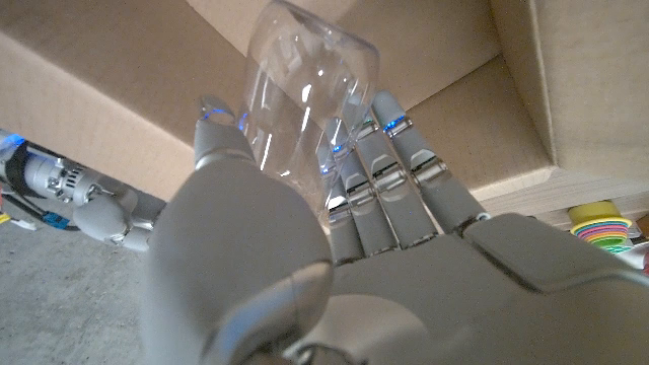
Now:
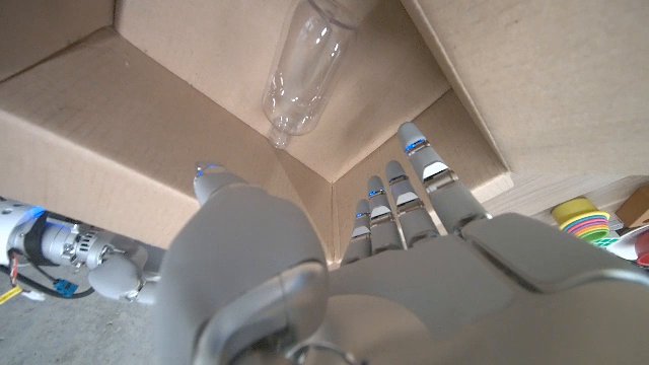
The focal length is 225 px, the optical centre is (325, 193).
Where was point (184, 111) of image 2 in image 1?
[181, 39]
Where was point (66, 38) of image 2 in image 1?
out of view
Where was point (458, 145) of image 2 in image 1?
[497, 125]
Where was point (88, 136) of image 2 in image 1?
[61, 52]
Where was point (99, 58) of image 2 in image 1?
out of view
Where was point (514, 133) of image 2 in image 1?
[585, 120]
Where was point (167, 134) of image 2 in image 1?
[160, 65]
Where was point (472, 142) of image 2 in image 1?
[514, 124]
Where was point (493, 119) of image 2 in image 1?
[563, 98]
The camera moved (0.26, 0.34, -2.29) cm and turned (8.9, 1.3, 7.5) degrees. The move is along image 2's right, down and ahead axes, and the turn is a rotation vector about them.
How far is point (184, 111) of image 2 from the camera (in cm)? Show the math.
In image 1: (181, 39)
Lens distortion: small, but non-square pixels can throw off triangulation
Estimated depth ≈ 23.7 cm
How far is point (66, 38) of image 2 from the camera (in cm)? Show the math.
In image 1: out of view, so can't triangulate
Estimated depth ≈ 17.9 cm
